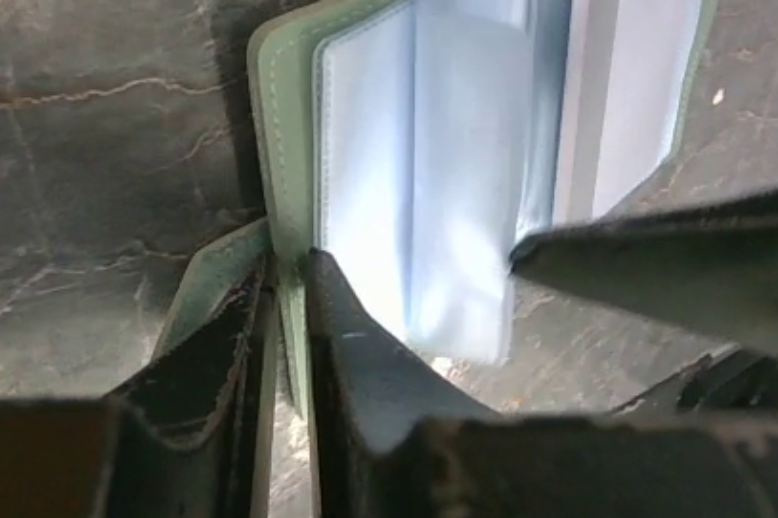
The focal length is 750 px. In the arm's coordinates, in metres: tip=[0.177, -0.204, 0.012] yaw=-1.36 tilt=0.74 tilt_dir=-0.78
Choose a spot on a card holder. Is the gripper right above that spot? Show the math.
Card holder: pixel (492, 111)
Spot straight below the gripper: (269, 261)
Gap right in the picture ≈ 0.058 m
Gap up in the picture ≈ 0.020 m
Picture right, in the arm's axes = (cos(yaw), sin(yaw)) = (cos(-1.36), sin(-1.36)) = (0.209, -0.978)
Picture up, in the arm's axes = (-sin(yaw), cos(yaw)) = (0.978, 0.209)
Move = gap right × picture right + gap up × picture up = 0.058 × (0.209, -0.978) + 0.020 × (0.978, 0.209) = (0.032, -0.053) m
Goal = tip + move = (0.177, -0.204) + (0.032, -0.053) = (0.209, -0.257) m
Distance to move = √(0.032² + (-0.053)²) = 0.062 m
Lined up (within 0.02 m)? 0.062 ≥ 0.02, so no
